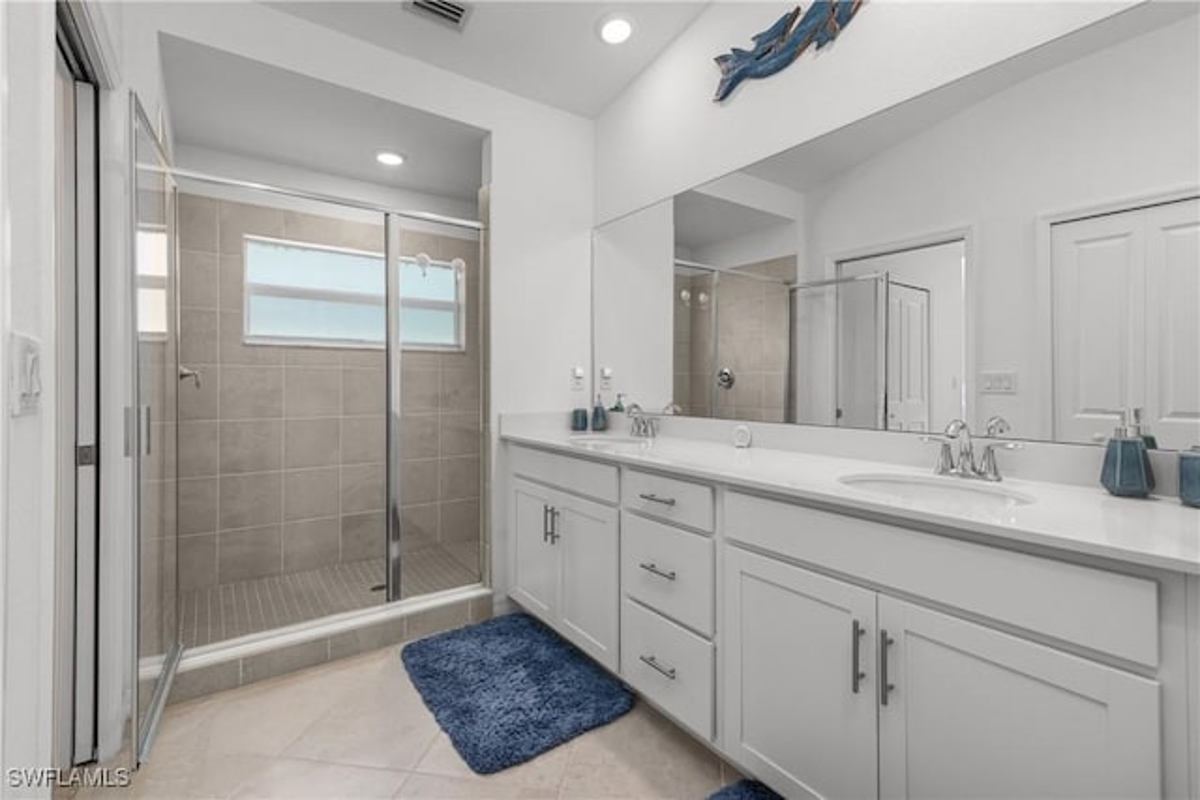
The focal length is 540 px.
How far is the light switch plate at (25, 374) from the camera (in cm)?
71.5
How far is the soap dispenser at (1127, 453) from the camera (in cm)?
112.4
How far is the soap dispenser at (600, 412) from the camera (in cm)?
268.8
